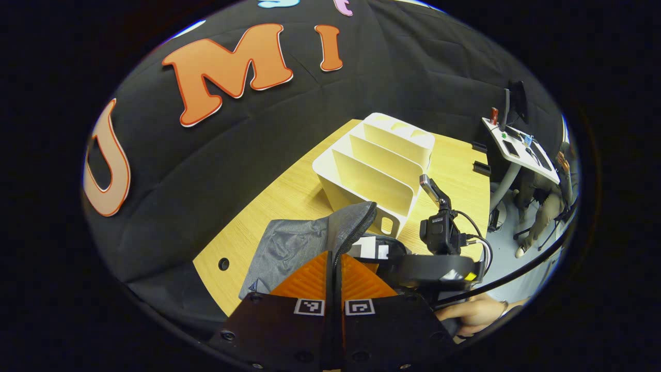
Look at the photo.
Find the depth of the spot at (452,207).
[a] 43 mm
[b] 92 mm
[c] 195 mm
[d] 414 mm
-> d
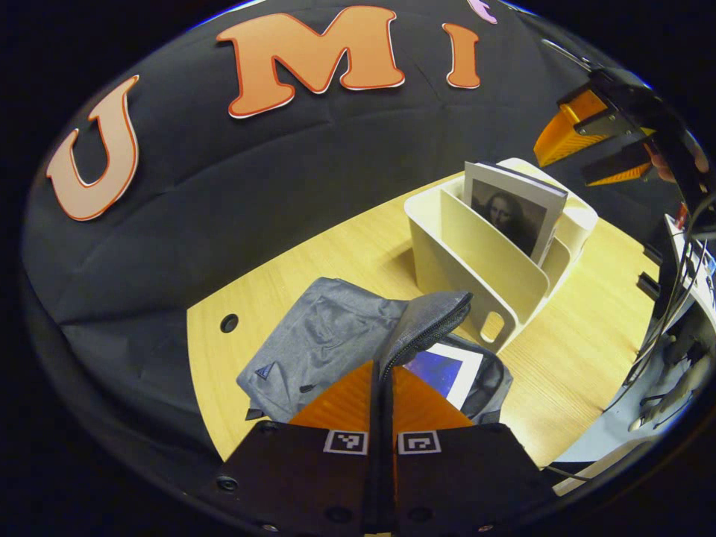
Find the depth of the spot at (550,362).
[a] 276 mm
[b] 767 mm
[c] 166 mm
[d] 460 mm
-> a
